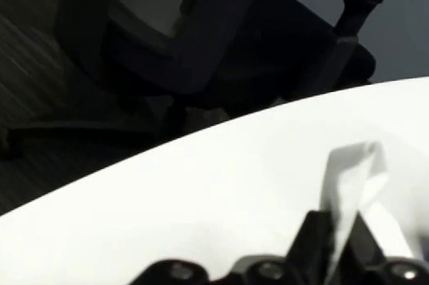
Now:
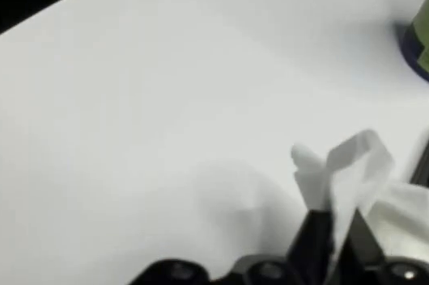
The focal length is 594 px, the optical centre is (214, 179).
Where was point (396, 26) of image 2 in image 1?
[420, 237]
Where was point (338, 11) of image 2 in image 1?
hidden
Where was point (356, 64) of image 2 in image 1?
hidden
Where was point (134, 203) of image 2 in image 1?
out of view
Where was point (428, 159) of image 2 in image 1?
out of view
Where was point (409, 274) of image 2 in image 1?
on the gripper
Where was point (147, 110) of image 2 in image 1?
out of view
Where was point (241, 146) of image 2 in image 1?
out of view
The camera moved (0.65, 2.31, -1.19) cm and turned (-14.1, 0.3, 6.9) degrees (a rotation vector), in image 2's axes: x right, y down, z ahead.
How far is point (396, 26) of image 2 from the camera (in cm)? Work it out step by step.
Same point in image 1: (420, 237)
Lens distortion: small
Corrected for the turn = (420, 237) rotated by (14.1, -0.3, -6.9) degrees = (416, 65)
Parallax in y = 65 - 26 = 39 px
Pixels from centre = 65 - 179 = -114 px
Depth = (focal length × move down - pixels from centre × move ahead) / parallax = (594 × 2.31 - (-114) × (-1.19)) / 39 = (1372.14 - 135.66) / 39 = 1236.48 / 39 = 31.7 cm
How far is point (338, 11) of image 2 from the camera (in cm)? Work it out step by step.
Same point in image 1: hidden, so can't triangulate
Depth ≈ 30.7 cm
